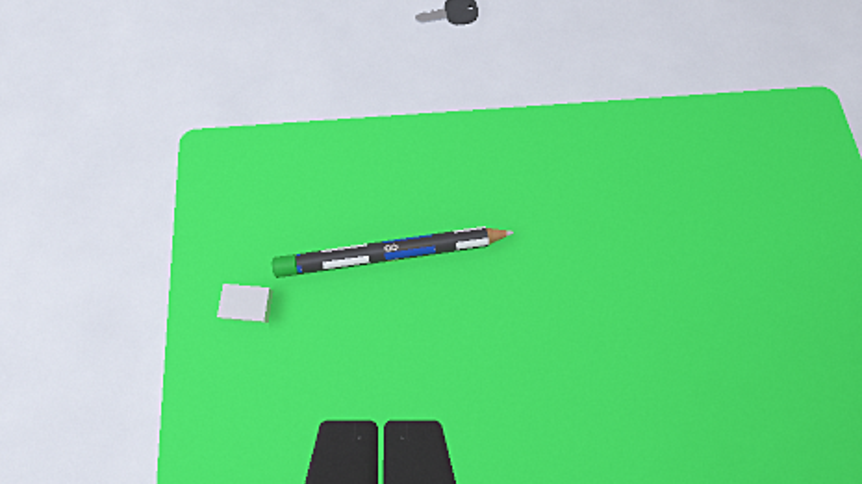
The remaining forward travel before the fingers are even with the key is 0.307 metres.
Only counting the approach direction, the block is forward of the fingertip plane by 0.231 metres.
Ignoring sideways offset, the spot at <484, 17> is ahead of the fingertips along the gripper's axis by 0.309 metres.
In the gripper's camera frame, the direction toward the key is up.
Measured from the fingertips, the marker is 0.238 metres away.
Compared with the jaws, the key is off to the right.
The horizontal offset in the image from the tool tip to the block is 0.078 metres to the left.
